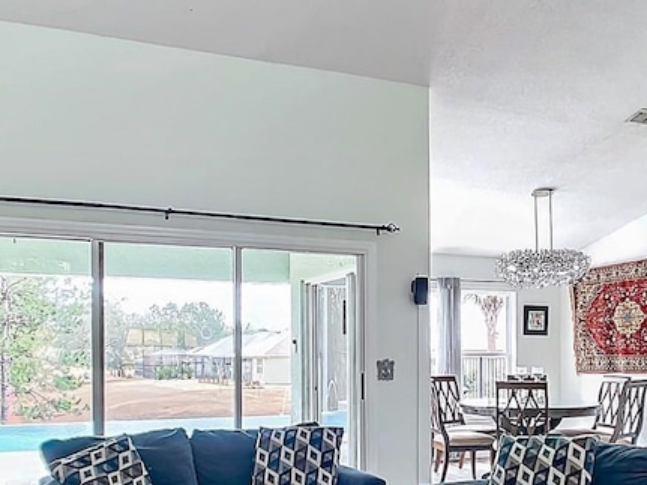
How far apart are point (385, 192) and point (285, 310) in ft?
3.42

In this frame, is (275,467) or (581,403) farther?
(581,403)

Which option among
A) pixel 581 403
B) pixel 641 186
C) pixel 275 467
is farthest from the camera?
pixel 581 403

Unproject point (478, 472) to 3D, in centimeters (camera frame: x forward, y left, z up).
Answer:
(776, -155, -231)

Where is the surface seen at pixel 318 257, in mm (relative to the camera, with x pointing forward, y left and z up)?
(5506, 28, -122)

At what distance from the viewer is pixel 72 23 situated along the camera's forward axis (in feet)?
15.4

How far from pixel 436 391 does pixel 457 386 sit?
1.41ft

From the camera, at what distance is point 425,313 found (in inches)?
217

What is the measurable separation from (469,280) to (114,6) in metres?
5.71

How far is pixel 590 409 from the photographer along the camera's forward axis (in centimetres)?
718

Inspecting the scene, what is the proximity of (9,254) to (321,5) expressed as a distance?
2.26m

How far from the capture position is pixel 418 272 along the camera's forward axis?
5538 millimetres

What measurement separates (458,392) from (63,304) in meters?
4.32

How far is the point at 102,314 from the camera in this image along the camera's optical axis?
483cm

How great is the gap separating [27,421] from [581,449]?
10.3 feet

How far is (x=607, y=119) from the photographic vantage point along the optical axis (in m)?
6.07

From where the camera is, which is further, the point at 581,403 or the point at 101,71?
the point at 581,403

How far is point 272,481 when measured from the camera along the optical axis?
374 centimetres

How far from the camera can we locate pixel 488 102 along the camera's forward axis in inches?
228

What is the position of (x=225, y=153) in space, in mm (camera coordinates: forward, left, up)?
(5128, 606, 528)

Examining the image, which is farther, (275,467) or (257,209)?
(257,209)

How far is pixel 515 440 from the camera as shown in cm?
339

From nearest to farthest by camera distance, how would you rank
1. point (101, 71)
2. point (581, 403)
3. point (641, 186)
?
1. point (101, 71)
2. point (641, 186)
3. point (581, 403)
